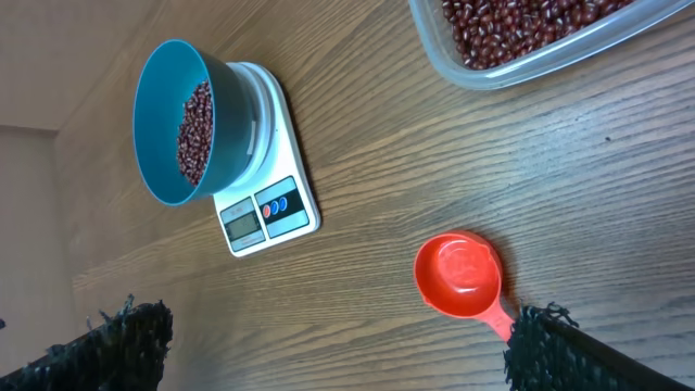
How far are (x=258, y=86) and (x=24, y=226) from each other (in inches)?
34.21

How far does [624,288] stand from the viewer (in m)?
0.225

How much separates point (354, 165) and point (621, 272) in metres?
0.224

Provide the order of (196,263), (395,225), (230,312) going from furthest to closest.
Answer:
(196,263) → (230,312) → (395,225)

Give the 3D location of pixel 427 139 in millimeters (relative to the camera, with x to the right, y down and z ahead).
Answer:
(71, -47, 302)

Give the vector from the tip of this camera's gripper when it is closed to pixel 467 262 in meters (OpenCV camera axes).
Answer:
(0.095, 0.018, 0.178)

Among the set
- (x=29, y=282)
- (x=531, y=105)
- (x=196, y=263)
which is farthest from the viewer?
(x=29, y=282)

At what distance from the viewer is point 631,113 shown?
8.67 inches

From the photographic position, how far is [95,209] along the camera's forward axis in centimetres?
77.1

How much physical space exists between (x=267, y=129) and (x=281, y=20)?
13.6 cm

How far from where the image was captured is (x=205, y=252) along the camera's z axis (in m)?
0.513

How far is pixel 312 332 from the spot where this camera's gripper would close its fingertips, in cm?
32.2

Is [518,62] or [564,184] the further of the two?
[564,184]

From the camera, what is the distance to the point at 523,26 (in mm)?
226

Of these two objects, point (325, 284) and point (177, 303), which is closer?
point (325, 284)

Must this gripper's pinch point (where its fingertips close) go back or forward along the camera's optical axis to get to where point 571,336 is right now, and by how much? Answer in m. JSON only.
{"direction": "back", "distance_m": 0.020}

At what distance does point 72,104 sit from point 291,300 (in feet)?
2.478

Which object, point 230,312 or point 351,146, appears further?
point 230,312

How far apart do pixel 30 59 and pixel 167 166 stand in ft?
1.538

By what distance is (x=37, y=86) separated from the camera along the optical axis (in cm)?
70.8

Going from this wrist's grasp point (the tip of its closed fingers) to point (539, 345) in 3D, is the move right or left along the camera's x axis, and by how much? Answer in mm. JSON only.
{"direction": "right", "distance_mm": 47}

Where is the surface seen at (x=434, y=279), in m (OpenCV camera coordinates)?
(0.072, 0.069, 0.282)

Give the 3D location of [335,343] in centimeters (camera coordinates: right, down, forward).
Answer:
(-1.0, 15.9, 37.3)

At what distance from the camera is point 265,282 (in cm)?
43.5

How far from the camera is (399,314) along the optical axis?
0.325 metres

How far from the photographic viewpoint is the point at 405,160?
31.5 centimetres

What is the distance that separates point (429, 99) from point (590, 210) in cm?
14.6
